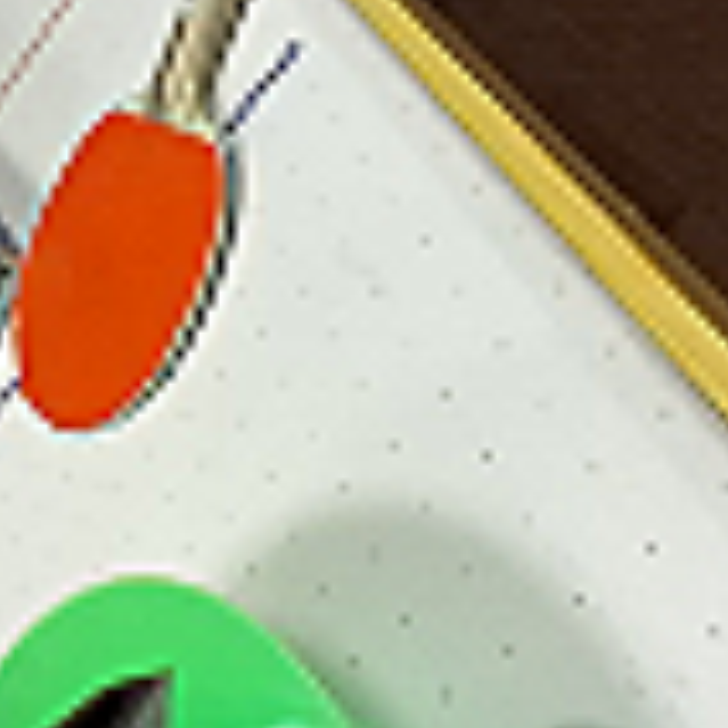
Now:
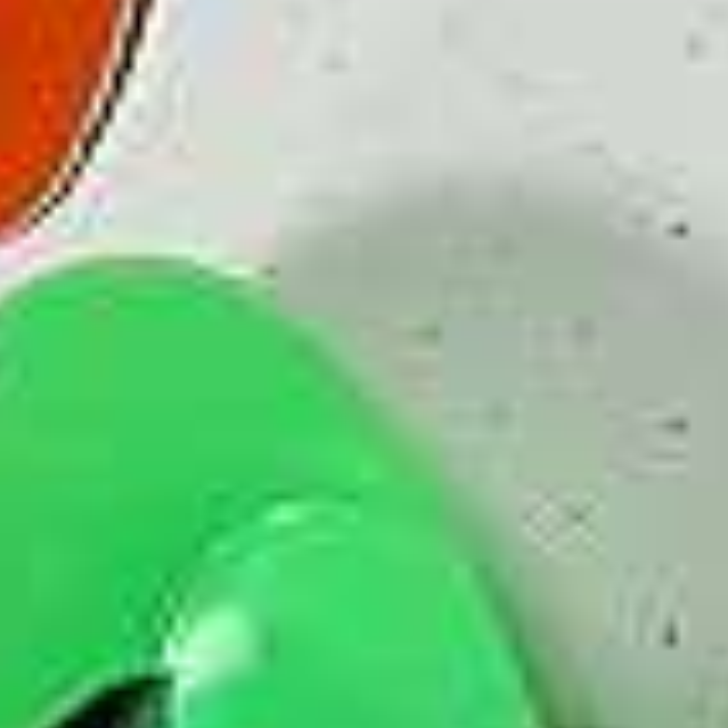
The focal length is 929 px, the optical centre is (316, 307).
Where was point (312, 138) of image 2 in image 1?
[336, 438]
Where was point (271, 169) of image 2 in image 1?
[303, 452]
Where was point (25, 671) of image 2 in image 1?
out of view
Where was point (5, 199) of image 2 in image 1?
[88, 402]
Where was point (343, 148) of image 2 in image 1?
[358, 455]
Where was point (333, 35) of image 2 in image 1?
[358, 363]
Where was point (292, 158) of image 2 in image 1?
[319, 449]
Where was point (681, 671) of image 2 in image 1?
out of view
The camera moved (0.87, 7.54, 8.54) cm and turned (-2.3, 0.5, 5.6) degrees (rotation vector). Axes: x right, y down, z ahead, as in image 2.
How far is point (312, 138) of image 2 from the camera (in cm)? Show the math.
Same point in image 1: (336, 438)
Lens distortion: small
Corrected for the turn = (336, 438) rotated by (2.3, -0.5, -5.6) degrees = (339, 398)
Parallax in y = 398 - 138 = 260 px
Pixels from centre = 398 - 307 = 91 px
Depth = (focal length * move down - pixels from centre * move ahead) / parallax = (929 * 7.54 - 91 * 8.54) / 260 = (7004.66 - 777.14) / 260 = 6227.52 / 260 = 24.0 cm
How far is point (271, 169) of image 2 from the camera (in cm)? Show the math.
Same point in image 1: (303, 452)
Lens distortion: small
Corrected for the turn = (303, 452) rotated by (2.3, -0.5, -5.6) degrees = (307, 415)
Parallax in y = 415 - 169 = 246 px
Pixels from centre = 415 - 307 = 108 px
Depth = (focal length * move down - pixels from centre * move ahead) / parallax = (929 * 7.54 - 108 * 8.54) / 246 = (7004.66 - 922.32) / 246 = 6082.34 / 246 = 24.7 cm
